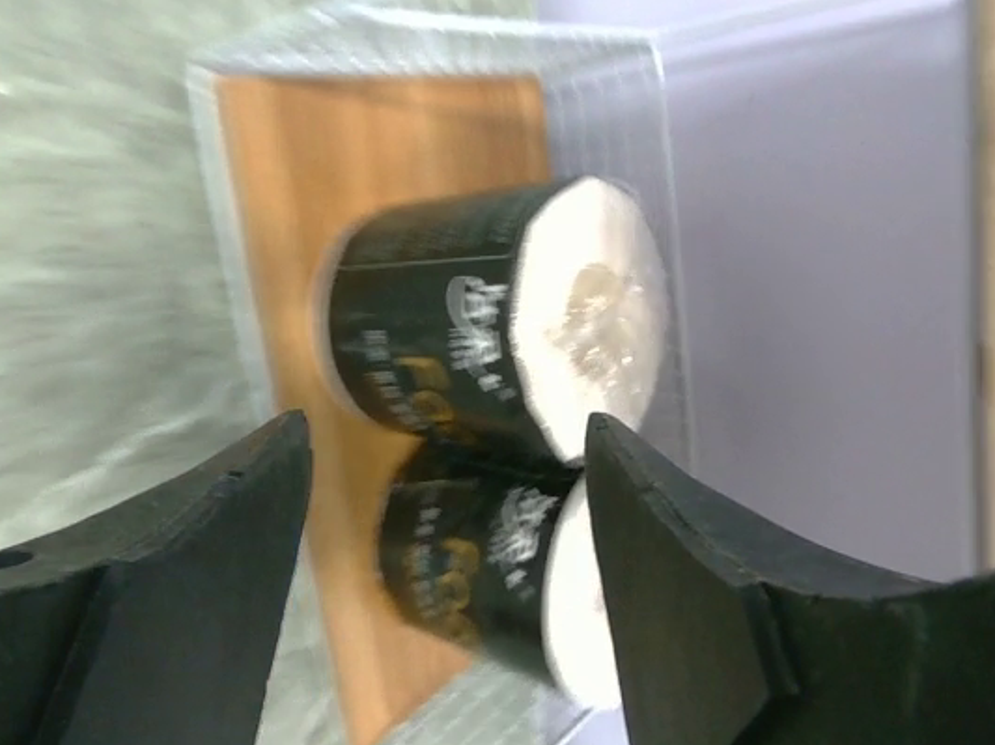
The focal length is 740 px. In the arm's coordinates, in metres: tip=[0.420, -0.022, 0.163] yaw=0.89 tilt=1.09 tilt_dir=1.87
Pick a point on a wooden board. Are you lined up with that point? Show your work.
Wooden board: pixel (327, 152)
Going straight down, the gripper lands at: (139, 377)
Gap right in the picture ≈ 0.072 m
Gap up in the picture ≈ 0.088 m
Picture right, in the arm's axes = (cos(yaw), sin(yaw)) = (cos(0.89), sin(0.89)) = (0.629, 0.777)
Picture up, in the arm's axes = (-sin(yaw), cos(yaw)) = (-0.777, 0.629)
Move = gap right × picture right + gap up × picture up = 0.072 × (0.629, 0.777) + 0.088 × (-0.777, 0.629) = (-0.023, 0.111) m
Target = tip + move = (0.420, -0.022) + (-0.023, 0.111) = (0.397, 0.089) m
Distance to move = √((-0.023)² + 0.111²) = 0.113 m
Lined up (within 0.02 m)? 0.113 ≥ 0.02, so no
